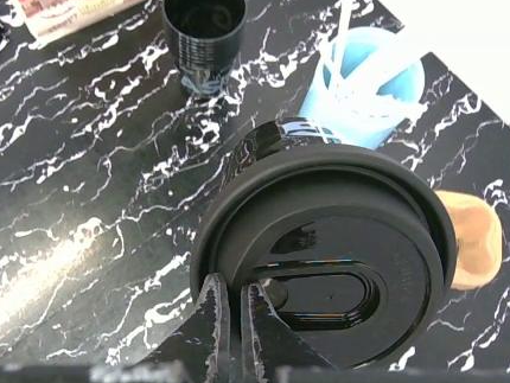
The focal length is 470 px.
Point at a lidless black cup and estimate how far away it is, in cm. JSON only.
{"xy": [204, 6], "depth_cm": 52.7}
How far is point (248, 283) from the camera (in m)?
0.136
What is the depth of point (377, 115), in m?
0.421
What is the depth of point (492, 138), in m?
0.626
